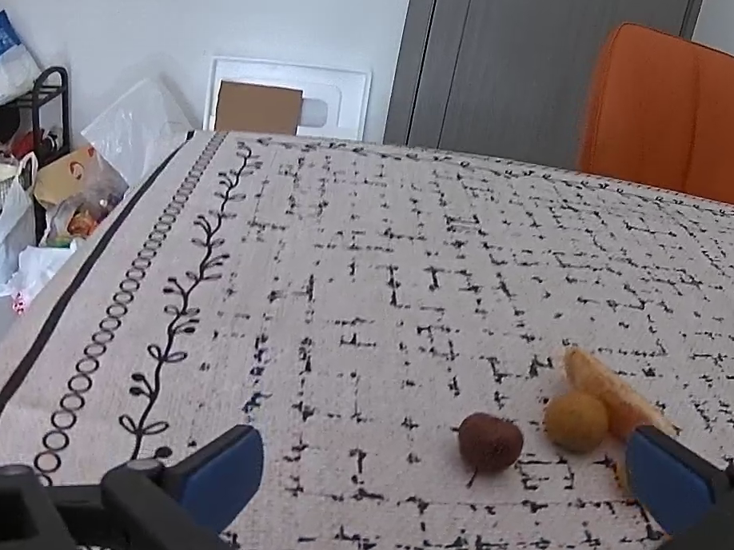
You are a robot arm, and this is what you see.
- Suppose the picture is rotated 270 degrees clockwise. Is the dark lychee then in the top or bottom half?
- top
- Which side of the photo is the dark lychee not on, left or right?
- left
